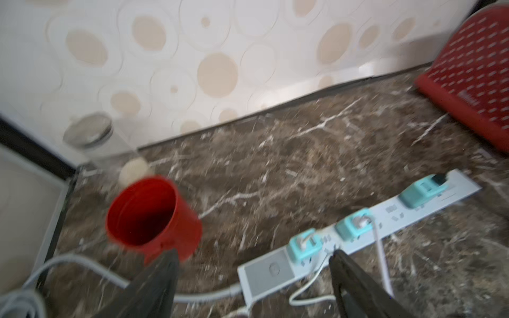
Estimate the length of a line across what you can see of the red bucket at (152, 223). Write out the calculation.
True size ≈ 14.2 cm
Edges: (119, 194), (195, 249)
Size in pixels = √((195 − 119)² + (249 − 194)²) = 94 px
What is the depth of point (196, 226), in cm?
30.3
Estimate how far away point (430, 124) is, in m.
0.434
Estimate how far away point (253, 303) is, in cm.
26.3
